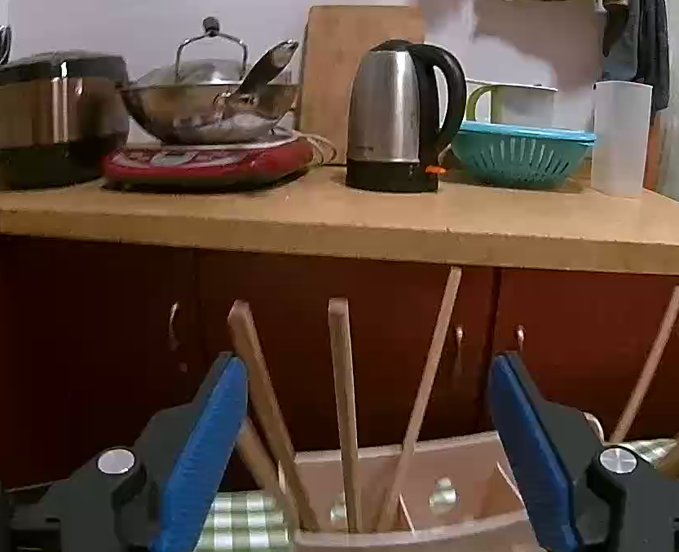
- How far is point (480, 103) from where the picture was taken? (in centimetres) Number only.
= 85.5
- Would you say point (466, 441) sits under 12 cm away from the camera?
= nope
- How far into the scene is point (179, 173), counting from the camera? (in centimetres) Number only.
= 68.6
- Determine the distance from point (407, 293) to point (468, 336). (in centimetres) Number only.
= 9.4
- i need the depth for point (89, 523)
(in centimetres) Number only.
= 6.2
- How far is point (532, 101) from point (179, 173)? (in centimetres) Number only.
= 61.9
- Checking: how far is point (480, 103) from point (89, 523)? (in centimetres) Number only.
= 91.7
